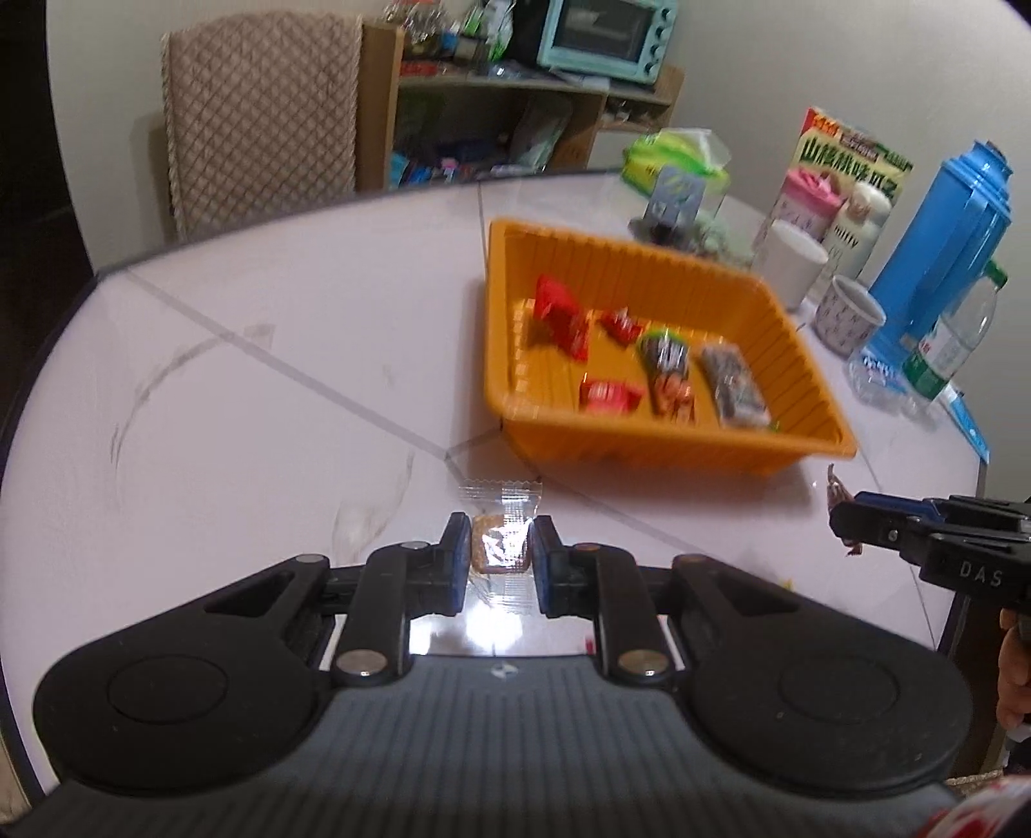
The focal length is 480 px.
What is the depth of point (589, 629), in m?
0.25
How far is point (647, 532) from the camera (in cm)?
29.3
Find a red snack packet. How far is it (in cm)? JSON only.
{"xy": [556, 307], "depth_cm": 35.6}
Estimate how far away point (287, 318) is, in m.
0.36
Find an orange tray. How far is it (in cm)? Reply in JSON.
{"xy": [710, 303], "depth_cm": 42.4}
